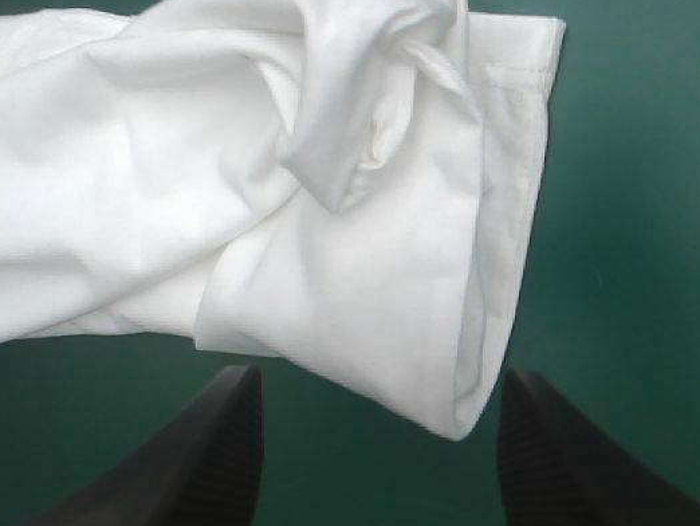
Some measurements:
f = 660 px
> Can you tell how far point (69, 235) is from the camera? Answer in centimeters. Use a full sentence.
Along the camera's viewing axis, point (69, 235) is 24.7 cm out.
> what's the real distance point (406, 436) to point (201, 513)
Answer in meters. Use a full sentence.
A string stretched from point (406, 436) to point (201, 513) would measure 0.156 m.
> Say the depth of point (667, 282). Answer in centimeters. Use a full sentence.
Point (667, 282) sits 19.7 cm from the camera.
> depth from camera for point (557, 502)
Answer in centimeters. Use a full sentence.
Looking through the camera, point (557, 502) is about 9.0 cm away.
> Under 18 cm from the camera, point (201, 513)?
Yes.
